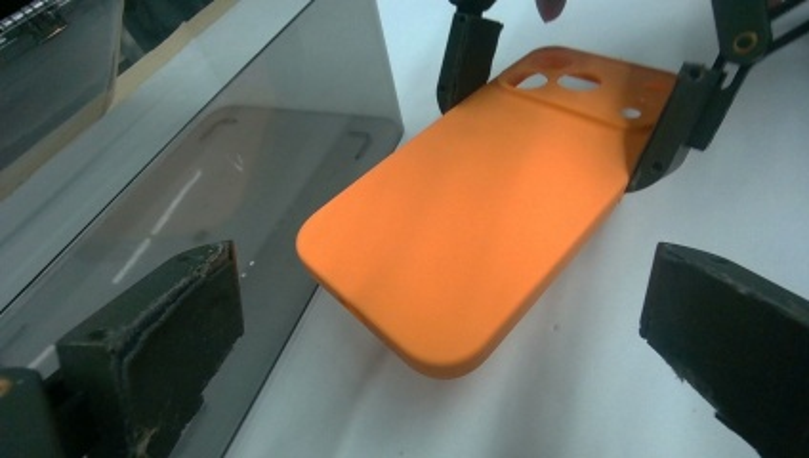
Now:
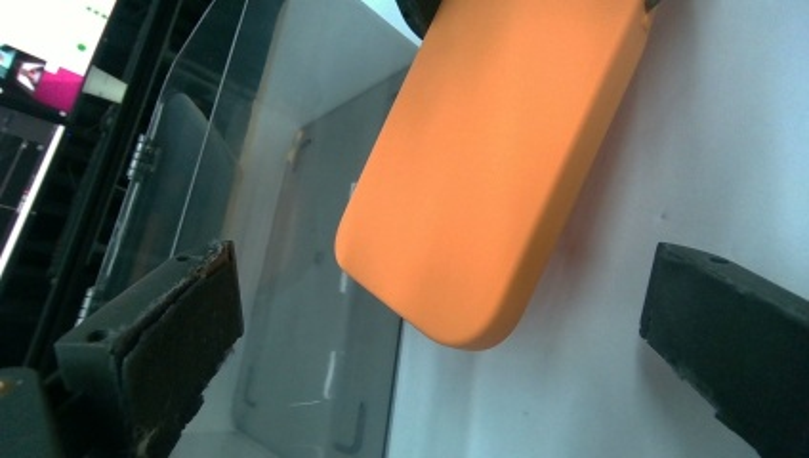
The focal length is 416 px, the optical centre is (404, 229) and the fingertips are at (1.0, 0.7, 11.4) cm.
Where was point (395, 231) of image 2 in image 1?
[384, 246]
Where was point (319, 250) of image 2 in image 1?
[205, 229]
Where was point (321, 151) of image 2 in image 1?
[246, 137]
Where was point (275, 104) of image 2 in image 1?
[213, 52]
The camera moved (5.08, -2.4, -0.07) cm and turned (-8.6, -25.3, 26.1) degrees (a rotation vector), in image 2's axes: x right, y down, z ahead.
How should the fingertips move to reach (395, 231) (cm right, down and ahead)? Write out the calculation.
In image 1: (384, 246)
Lens distortion: small
Corrected for the turn = (384, 246) rotated by (8.6, 25.3, -26.1) degrees = (566, 147)
Parallax in x = 566 − 395 = 171 px
Pixels from centre = 566 − 404 = 162 px
Depth = (focal length × move right − pixels from centre × move ahead) ÷ parallax = (416 × 5.08 − 162 × (-0.07)) ÷ 171 = (2113.28 − (-11.34)) ÷ 171 = 2124.62 ÷ 171 = 12.4 cm
Right of the camera = (x − centre x) × depth ÷ focal length = (395 − 404) × 12.4 ÷ 416 = -0.3 cm
Down from the camera = (y − centre y) × depth ÷ focal length = (231 − 229) × 12.4 ÷ 416 = 0.1 cm
Offset = (right, down, depth) − fingertips = (-0.3, 0.1, 12.4) − (1.0, 0.7, 11.4) = (-1.3, -0.6, 1.0) cm
Would closing now pinch that exact spot? maybe
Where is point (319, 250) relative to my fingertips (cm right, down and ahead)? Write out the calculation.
In image 1: (205, 229)
Lens distortion: small
Corrected for the turn = (205, 229) rotated by (8.6, 25.3, -26.1) degrees = (401, 210)
Parallax in x = 401 − 319 = 82 px
Pixels from centre = 401 − 404 = -3 px
Depth = (focal length × move right − pixels from centre × move ahead) ÷ parallax = (416 × 5.08 − (-3) × (-0.07)) ÷ 82 = (2113.28 − 0.21) ÷ 82 = 2113.07 ÷ 82 = 25.8 cm
Right of the camera = (x − centre x) × depth ÷ focal length = (319 − 404) × 25.8 ÷ 416 = -5.3 cm
Down from the camera = (y − centre y) × depth ÷ focal length = (250 − 229) × 25.8 ÷ 416 = 1.3 cm
Offset = (right, down, depth) − fingertips = (-5.3, 1.3, 25.8) − (1.0, 0.7, 11.4) = (-6.3, 0.6, 14.4) cm
Would closing now pinch that exact spot? no
